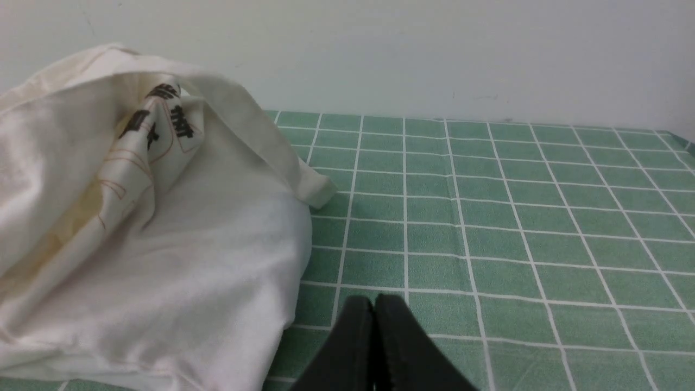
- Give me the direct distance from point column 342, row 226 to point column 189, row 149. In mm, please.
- 142 mm
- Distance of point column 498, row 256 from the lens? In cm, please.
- 37.0 cm
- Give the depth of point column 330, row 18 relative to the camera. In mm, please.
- 502 mm
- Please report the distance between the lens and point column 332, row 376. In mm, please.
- 80 mm
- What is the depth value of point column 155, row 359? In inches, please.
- 9.5 in
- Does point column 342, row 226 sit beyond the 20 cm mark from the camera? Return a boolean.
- true
